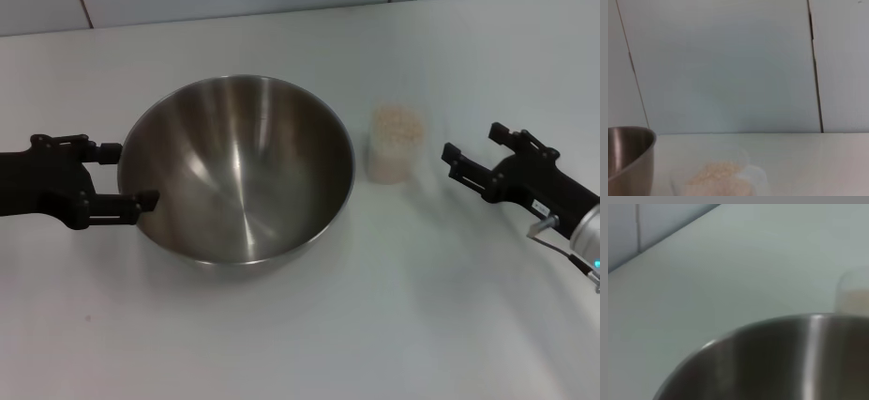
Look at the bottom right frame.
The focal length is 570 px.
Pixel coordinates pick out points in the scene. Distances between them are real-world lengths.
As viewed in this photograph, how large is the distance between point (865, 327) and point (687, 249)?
28.9cm

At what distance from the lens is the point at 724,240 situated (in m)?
0.624

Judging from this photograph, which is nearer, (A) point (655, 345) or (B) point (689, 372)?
(B) point (689, 372)

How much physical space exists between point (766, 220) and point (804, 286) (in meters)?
0.147

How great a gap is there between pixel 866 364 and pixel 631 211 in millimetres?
299

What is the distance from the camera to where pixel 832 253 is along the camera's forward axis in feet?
2.014

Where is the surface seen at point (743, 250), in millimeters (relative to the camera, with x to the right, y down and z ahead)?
(5, -55, 608)

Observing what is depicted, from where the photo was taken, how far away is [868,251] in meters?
0.621

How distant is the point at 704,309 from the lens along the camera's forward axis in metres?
0.509

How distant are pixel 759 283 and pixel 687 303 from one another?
3.08 inches

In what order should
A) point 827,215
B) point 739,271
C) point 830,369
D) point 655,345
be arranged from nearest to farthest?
point 830,369, point 655,345, point 739,271, point 827,215

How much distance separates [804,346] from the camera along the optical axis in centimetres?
35.0

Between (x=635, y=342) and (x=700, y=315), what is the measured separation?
67mm

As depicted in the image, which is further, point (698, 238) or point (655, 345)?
point (698, 238)

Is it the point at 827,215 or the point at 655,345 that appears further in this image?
the point at 827,215

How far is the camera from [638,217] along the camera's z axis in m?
0.570

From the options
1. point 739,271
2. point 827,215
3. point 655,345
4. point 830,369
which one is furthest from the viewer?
point 827,215

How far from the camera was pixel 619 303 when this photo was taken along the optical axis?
509mm

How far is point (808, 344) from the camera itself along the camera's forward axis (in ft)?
1.151

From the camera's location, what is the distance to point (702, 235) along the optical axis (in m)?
0.630

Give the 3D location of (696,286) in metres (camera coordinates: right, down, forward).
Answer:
(-0.040, -0.015, 0.542)

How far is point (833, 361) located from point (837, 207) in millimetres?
396

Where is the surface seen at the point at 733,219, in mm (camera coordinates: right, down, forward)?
(-6, -96, 669)
